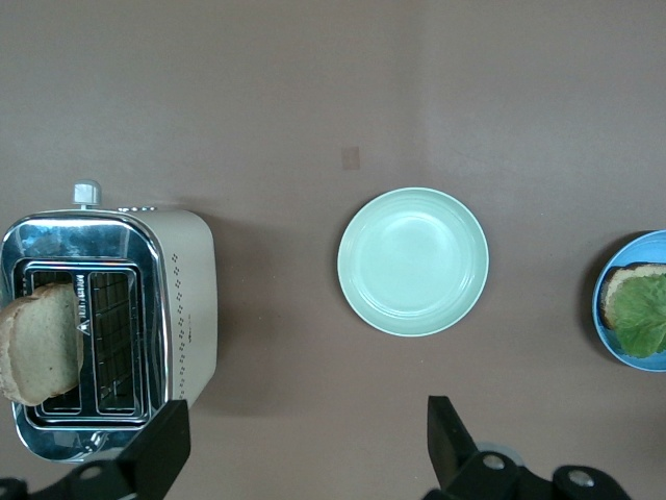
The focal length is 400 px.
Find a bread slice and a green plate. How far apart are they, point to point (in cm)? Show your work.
Bread slice: at (40, 335), depth ≈ 35.5 cm
Green plate: at (412, 255), depth ≈ 54.4 cm
Gap in the image plane ≈ 37.3 cm
Depth gap = 54.4 - 35.5 = 18.9 cm
Straight-line distance = sqrt(gap in the image plane^2 + depth gap^2) = sqrt(37.3^2 + 18.9^2) = 41.8 cm
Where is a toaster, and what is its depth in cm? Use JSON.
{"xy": [137, 265], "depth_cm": 36.5}
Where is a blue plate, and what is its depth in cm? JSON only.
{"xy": [648, 247], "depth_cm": 54.7}
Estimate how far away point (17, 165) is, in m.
0.528
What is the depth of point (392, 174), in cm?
53.7
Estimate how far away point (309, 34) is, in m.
0.512
